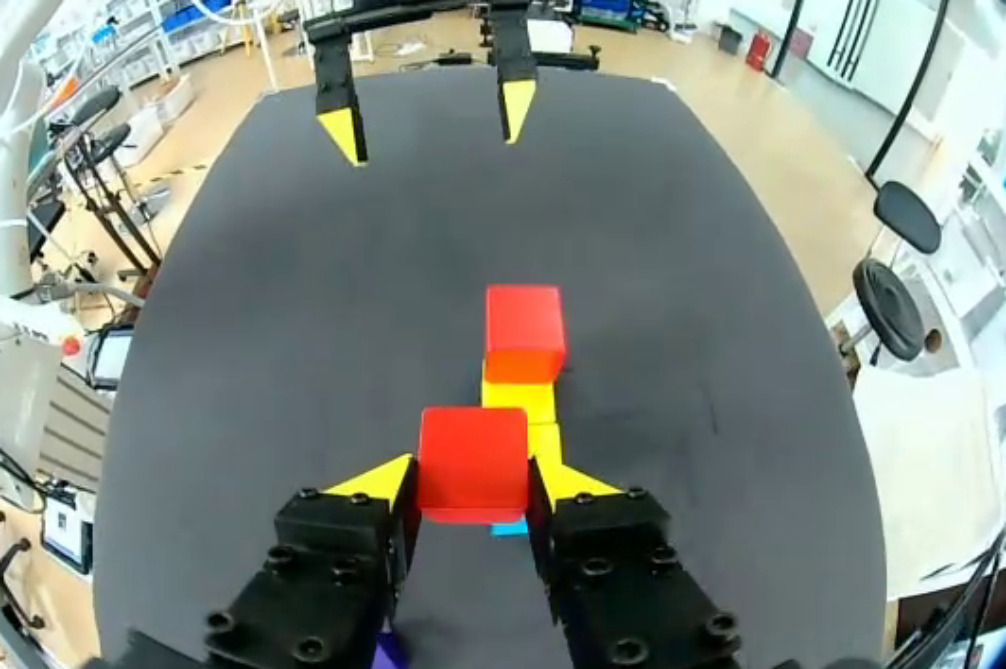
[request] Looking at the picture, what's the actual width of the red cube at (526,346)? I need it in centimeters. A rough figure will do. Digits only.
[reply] 3
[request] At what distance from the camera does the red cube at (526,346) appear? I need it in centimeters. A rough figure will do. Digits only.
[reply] 15
